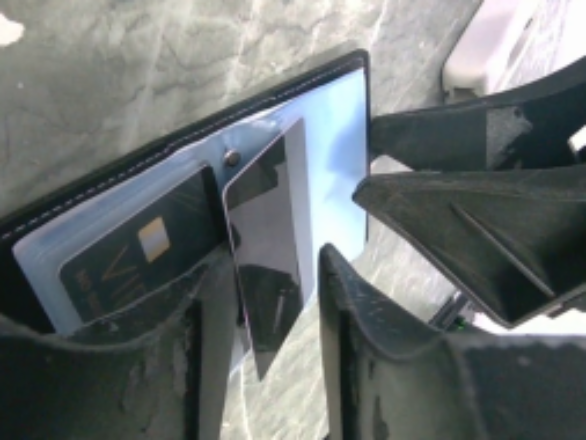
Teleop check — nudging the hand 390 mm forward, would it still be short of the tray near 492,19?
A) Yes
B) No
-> B) No
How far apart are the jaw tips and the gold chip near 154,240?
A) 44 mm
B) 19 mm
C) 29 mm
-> A) 44 mm
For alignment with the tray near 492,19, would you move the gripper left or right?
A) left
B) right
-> B) right
